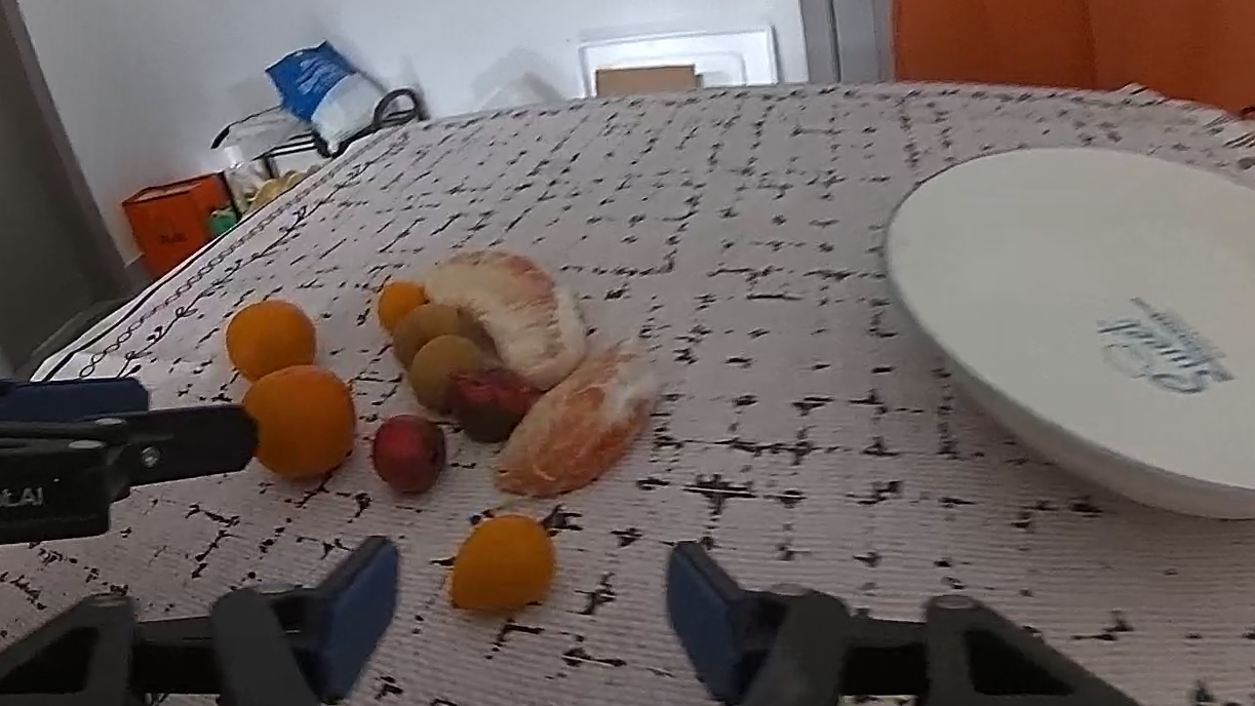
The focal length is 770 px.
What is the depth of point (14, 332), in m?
2.208
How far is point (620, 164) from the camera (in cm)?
42.4
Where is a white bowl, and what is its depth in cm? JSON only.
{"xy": [1022, 269], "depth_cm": 24.0}
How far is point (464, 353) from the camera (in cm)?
26.7
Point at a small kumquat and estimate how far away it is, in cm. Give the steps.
Pixel: (504, 561)
Opposite edges: (452, 564), (556, 564)
Size in pixels = 556 − 452 = 104 px
True size ≈ 2.7 cm
Distance = focal length × true size ÷ size in pixels = 770 × 2.7 ÷ 104 = 20.0 cm
